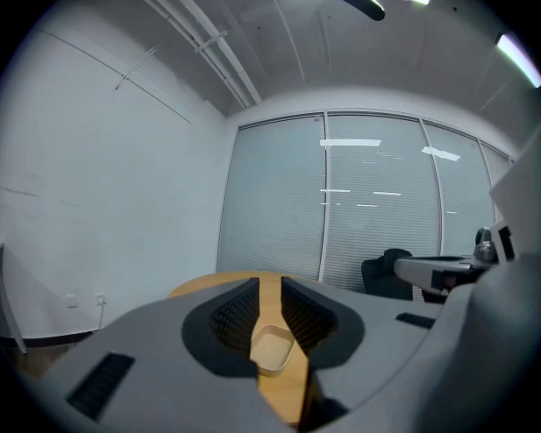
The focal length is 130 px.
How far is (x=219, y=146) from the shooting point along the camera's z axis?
1392 millimetres

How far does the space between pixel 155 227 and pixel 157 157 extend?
0.546 metres

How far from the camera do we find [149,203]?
780 millimetres

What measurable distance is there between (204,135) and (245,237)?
1147 mm

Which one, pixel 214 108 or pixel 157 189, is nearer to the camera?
pixel 157 189

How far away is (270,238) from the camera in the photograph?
1112mm

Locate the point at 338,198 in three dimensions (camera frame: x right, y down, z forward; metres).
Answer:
(0.541, -0.142, 0.975)

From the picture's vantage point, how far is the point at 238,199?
1.251m

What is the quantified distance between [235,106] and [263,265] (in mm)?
1951

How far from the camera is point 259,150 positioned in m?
1.245

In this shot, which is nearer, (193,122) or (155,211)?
(155,211)

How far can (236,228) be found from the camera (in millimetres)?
1223

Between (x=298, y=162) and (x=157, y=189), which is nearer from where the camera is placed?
(x=157, y=189)

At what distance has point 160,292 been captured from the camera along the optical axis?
819 mm

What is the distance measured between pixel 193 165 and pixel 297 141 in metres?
1.014

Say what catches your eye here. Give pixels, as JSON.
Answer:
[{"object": "container", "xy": [272, 351]}]

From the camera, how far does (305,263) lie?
1003 millimetres

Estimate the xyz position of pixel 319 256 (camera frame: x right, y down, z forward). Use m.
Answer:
(0.383, 0.313, 0.976)
